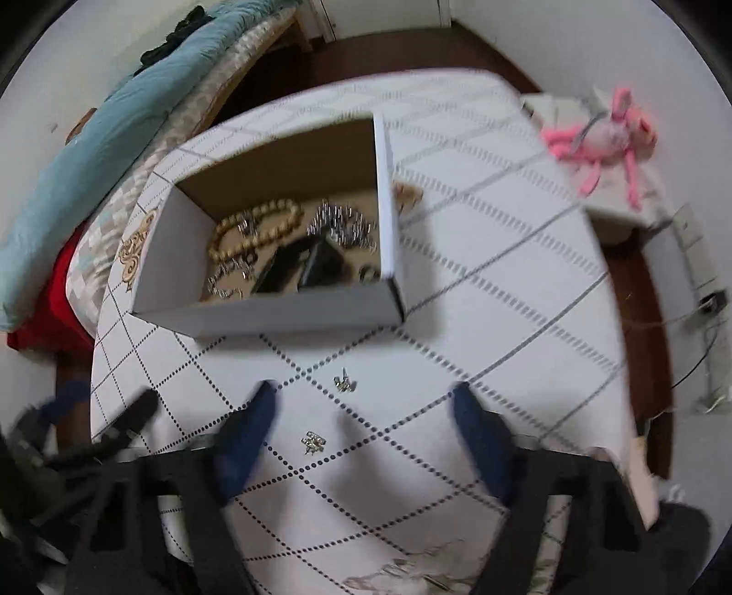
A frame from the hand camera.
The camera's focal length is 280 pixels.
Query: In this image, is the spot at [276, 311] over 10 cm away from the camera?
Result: Yep.
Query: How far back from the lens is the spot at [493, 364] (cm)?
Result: Approximately 15.7 cm.
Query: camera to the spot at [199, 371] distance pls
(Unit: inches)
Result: The depth is 7.9 in.
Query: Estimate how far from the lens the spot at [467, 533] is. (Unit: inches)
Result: Estimated at 5.0 in.
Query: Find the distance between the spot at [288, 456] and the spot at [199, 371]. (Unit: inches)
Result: About 4.1 in apart.
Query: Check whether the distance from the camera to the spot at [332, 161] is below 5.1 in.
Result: Nope.
